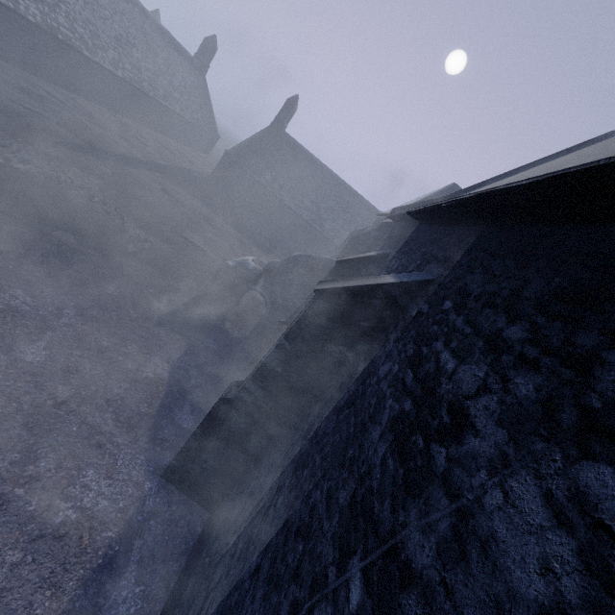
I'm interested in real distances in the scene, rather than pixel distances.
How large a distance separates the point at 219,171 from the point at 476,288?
1440 inches

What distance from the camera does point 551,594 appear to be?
1.08m

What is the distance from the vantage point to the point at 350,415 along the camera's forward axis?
3506mm

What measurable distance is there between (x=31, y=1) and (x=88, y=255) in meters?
22.6

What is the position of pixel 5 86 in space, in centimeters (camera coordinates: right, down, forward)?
(-1580, -1153, 1608)

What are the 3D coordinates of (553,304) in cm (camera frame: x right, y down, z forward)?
(160, -2, 201)

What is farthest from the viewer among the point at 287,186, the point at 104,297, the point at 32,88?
the point at 287,186

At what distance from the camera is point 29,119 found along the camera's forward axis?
14828 millimetres

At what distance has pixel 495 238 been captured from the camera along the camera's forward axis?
341cm

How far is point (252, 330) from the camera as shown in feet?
42.0

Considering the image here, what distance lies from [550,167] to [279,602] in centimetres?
1022

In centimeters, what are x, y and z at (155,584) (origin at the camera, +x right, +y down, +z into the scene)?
(-230, 418, 464)

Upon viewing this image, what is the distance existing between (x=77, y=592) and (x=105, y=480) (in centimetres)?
149

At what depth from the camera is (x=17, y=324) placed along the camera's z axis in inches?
253

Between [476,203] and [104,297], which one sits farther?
[104,297]

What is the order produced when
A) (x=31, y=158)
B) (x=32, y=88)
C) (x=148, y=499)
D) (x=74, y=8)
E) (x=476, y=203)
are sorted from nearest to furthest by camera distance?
(x=476, y=203), (x=148, y=499), (x=31, y=158), (x=32, y=88), (x=74, y=8)

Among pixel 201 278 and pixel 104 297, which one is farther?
pixel 201 278

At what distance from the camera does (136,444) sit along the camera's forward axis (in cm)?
609

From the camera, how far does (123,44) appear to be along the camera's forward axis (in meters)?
27.5

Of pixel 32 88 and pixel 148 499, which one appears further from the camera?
pixel 32 88

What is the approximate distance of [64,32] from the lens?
70.7ft

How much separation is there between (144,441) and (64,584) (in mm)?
2373

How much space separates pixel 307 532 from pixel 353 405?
1363 mm
